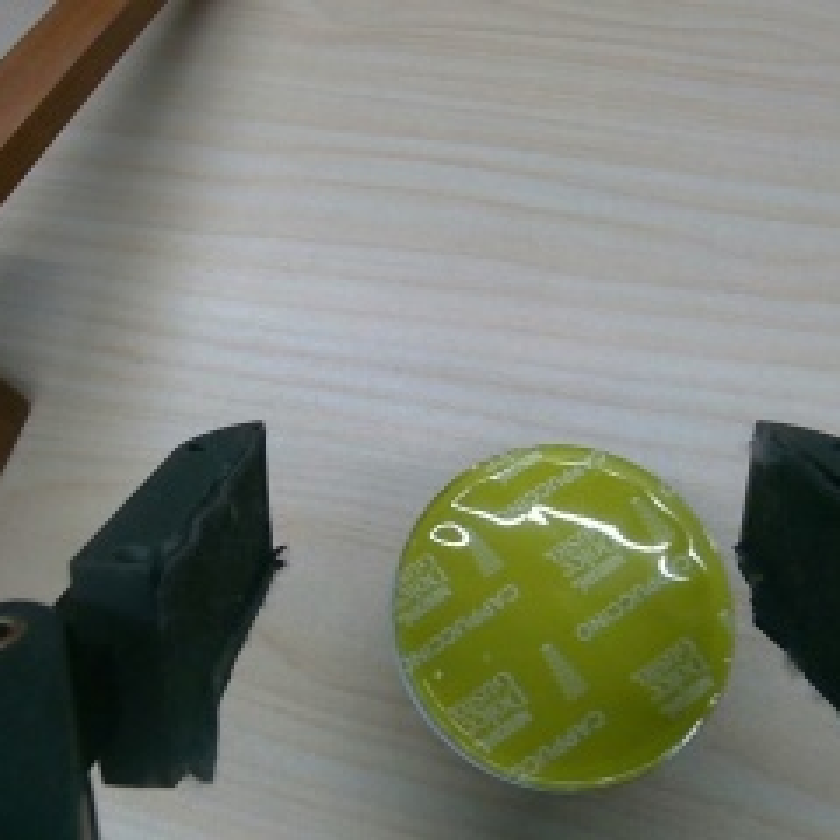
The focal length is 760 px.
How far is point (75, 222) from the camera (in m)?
0.201
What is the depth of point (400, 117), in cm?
20.9
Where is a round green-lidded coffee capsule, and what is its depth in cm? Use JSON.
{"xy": [561, 582], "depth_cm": 11.5}
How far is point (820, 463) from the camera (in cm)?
7.5
